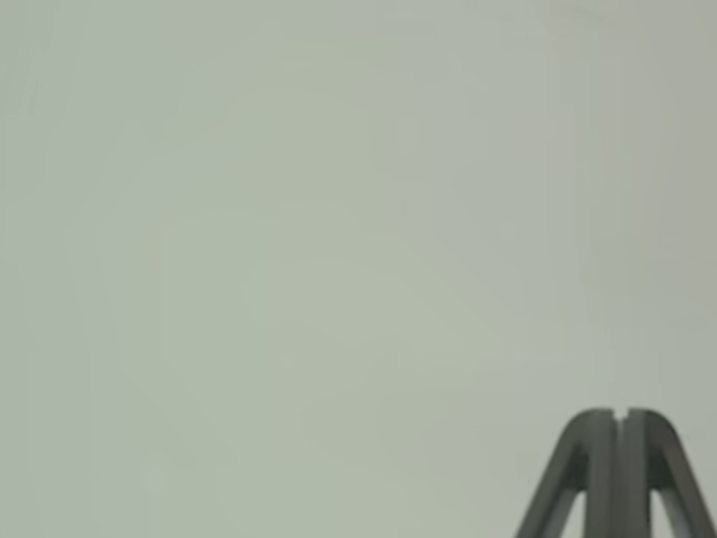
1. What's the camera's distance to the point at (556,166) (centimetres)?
That's 63.1 cm.
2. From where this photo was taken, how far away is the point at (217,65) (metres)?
I'd estimate 0.652 m.
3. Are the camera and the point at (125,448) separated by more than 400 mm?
yes
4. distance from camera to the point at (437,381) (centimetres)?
About 71.7 cm from the camera.
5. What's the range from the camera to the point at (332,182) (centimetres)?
I'd say 66.8 cm.
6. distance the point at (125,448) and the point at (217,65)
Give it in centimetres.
approx 32.3 cm
